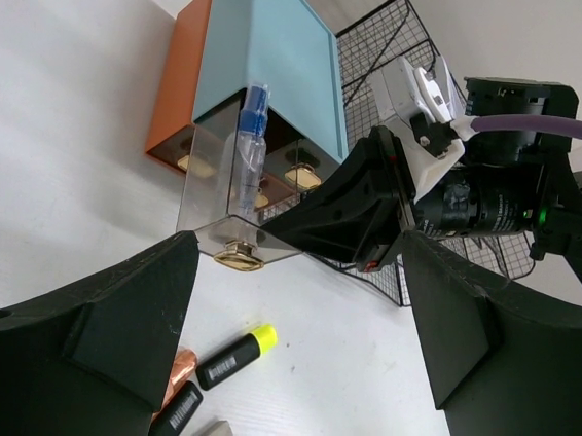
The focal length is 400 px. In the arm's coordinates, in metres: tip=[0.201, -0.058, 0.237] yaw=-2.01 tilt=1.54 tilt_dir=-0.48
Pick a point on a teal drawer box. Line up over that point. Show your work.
Teal drawer box: pixel (266, 37)
Spot straight below the gripper: (20, 348)
Offset right in the image ≈ 0.052 m
Offset up in the image ≈ 0.281 m
Image right, in the arm's axes = (cos(yaw), sin(yaw)) = (cos(-2.01), sin(-2.01)) = (-0.425, -0.905)
Image up, in the arm's axes = (-sin(yaw), cos(yaw)) = (0.905, -0.425)
Move = offset right · image right + offset up · image up = 0.052 · (-0.425, -0.905) + 0.281 · (0.905, -0.425) = (0.232, -0.166) m
Target = tip + move = (0.201, -0.058) + (0.232, -0.166) = (0.433, -0.224) m
Distance to move = √(0.232² + (-0.166)²) = 0.285 m
Lined up already (within 0.02 m)? 0.285 ≥ 0.02, so no
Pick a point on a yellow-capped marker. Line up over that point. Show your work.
Yellow-capped marker: pixel (228, 361)
Spot straight below the gripper: (20, 348)
Offset right in the image ≈ 0.173 m
Offset up in the image ≈ 0.025 m (measured parallel to the ground, though from here the point appears below the landing spot)
Image right, in the arm's axes = (cos(yaw), sin(yaw)) = (cos(-2.01), sin(-2.01)) = (-0.425, -0.905)
Image up, in the arm's axes = (-sin(yaw), cos(yaw)) = (0.905, -0.425)
Move = offset right · image right + offset up · image up = 0.173 · (-0.425, -0.905) + 0.025 · (0.905, -0.425) = (-0.051, -0.167) m
Target = tip + move = (0.201, -0.058) + (-0.051, -0.167) = (0.150, -0.225) m
Distance to move = √((-0.051)² + (-0.167)²) = 0.175 m
Lined up already (within 0.02 m)? 0.175 ≥ 0.02, so no
